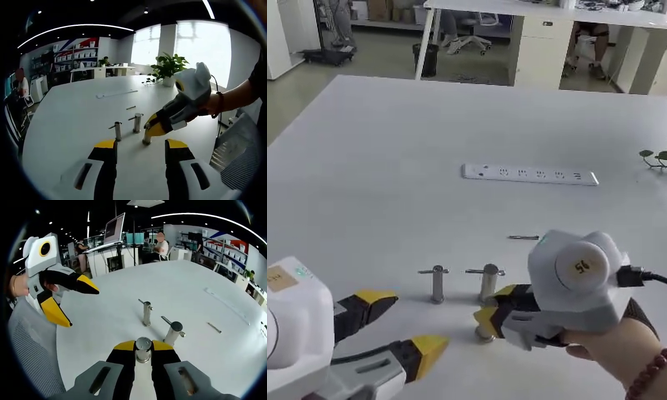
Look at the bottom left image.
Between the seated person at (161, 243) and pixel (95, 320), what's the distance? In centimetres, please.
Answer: Roughly 251.1 cm in a straight line.
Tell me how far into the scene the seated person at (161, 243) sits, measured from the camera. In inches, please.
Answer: Roughly 78.1 in from the viewpoint.
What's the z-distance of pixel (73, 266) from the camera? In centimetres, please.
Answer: Maybe 326.4 cm.
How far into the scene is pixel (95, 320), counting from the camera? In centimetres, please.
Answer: It's 20.9 cm away.
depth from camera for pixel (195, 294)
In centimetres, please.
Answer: About 29.6 cm.
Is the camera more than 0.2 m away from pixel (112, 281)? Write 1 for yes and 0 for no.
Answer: 1
